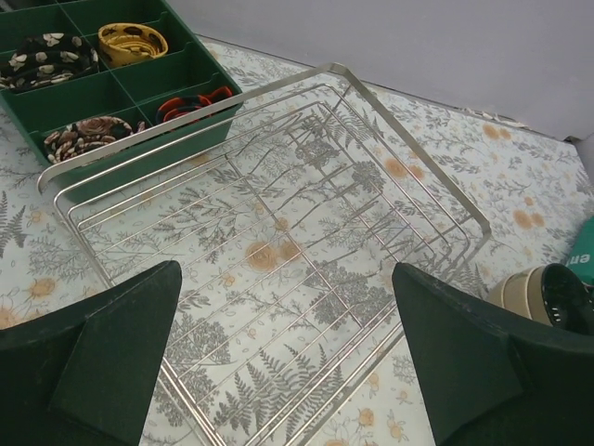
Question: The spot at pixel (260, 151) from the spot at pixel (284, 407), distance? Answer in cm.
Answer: about 33.4 centimetres

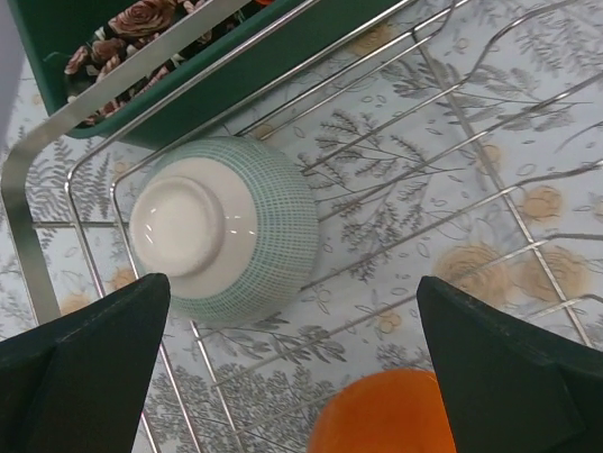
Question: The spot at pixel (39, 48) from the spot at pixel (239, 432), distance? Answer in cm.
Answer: about 26.1 centimetres

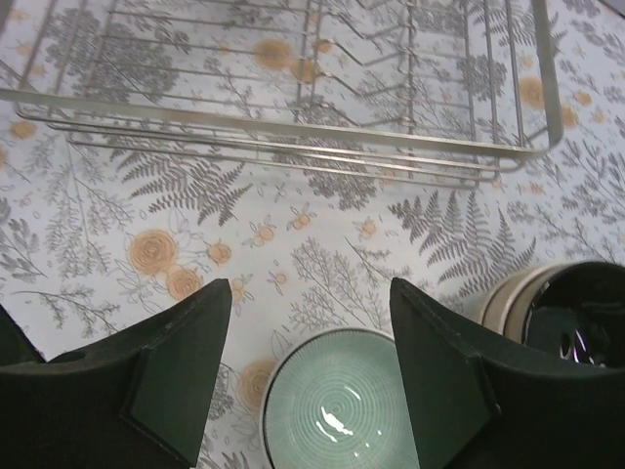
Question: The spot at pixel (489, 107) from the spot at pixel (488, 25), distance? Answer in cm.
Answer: about 11.4 centimetres

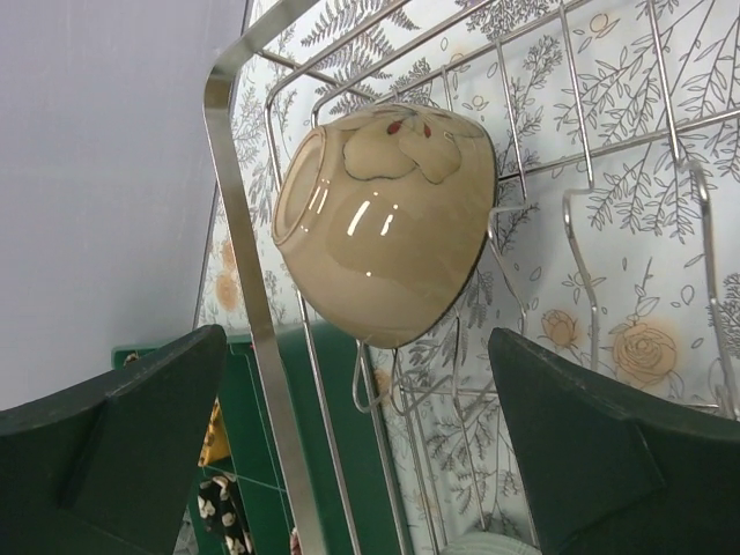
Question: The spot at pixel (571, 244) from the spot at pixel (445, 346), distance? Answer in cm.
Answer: about 10.1 centimetres

